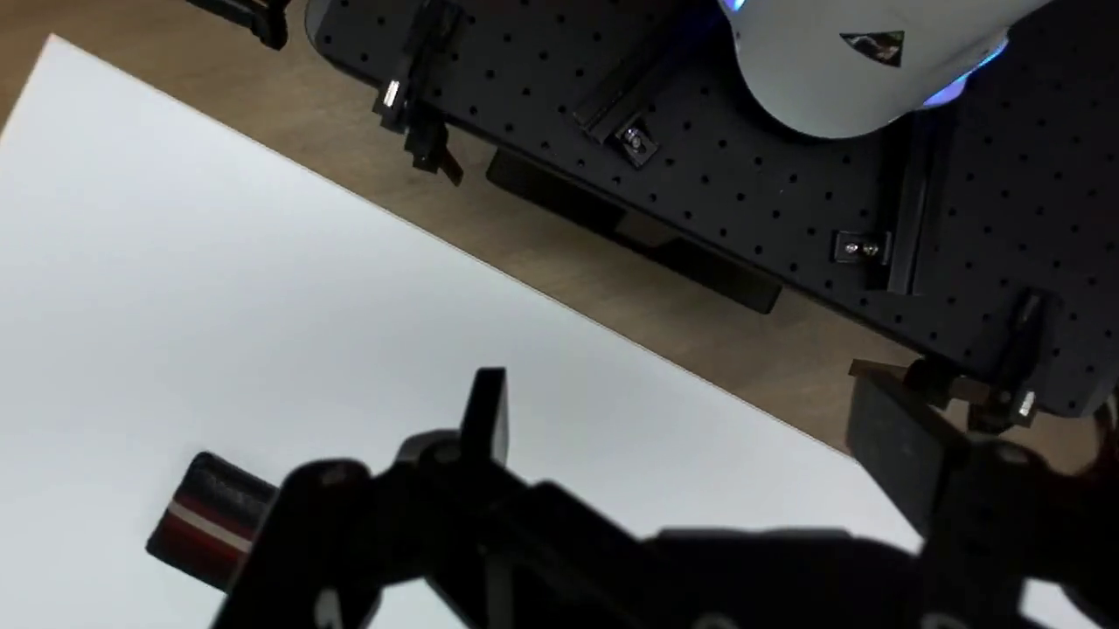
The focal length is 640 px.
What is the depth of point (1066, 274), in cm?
48.6
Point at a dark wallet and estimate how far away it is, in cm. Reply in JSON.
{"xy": [205, 524], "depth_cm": 50.3}
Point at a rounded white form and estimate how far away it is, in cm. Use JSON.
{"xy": [839, 75], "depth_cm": 37.7}
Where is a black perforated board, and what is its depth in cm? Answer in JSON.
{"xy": [787, 196], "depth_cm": 48.7}
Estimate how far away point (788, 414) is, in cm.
136.2
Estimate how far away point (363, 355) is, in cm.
52.6
